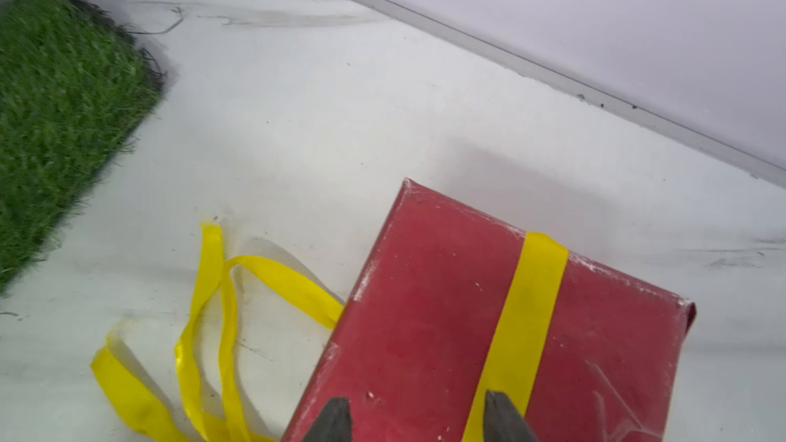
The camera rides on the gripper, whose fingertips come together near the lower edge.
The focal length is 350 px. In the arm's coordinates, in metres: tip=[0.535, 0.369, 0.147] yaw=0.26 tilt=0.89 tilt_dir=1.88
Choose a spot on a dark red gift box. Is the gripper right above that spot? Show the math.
Dark red gift box: pixel (421, 343)
Spot straight below the gripper: (420, 405)
Error right in the picture ~ 0.001 m
Error up in the picture ~ 0.022 m
Picture right, in the arm's axes = (cos(yaw), sin(yaw)) = (cos(0.26), sin(0.26)) = (0.966, 0.257)
Picture up, in the arm's axes = (-sin(yaw), cos(yaw)) = (-0.257, 0.966)
Move = error right * picture right + error up * picture up = 0.001 * (0.966, 0.257) + 0.022 * (-0.257, 0.966) = (-0.005, 0.022) m
Goal = tip + move = (0.535, 0.369) + (-0.005, 0.022) = (0.530, 0.391) m
Distance to move = sqrt((-0.005)**2 + 0.022**2) = 0.023 m
Lined up (within 0.02 m)? 0.023 >= 0.02, so no
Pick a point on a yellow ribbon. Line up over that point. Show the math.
Yellow ribbon: pixel (531, 310)
Spot straight below the gripper: (420, 405)
Error right in the picture ~ 0.045 m
Error up in the picture ~ 0.034 m
Picture right, in the arm's axes = (cos(yaw), sin(yaw)) = (cos(0.26), sin(0.26)) = (0.966, 0.257)
Picture up, in the arm's axes = (-sin(yaw), cos(yaw)) = (-0.257, 0.966)
Move = error right * picture right + error up * picture up = 0.045 * (0.966, 0.257) + 0.034 * (-0.257, 0.966) = (0.035, 0.044) m
Goal = tip + move = (0.535, 0.369) + (0.035, 0.044) = (0.570, 0.413) m
Distance to move = sqrt(0.035**2 + 0.044**2) = 0.056 m
Lined up before the move (within 0.02 m)? 0.056 >= 0.02, so no
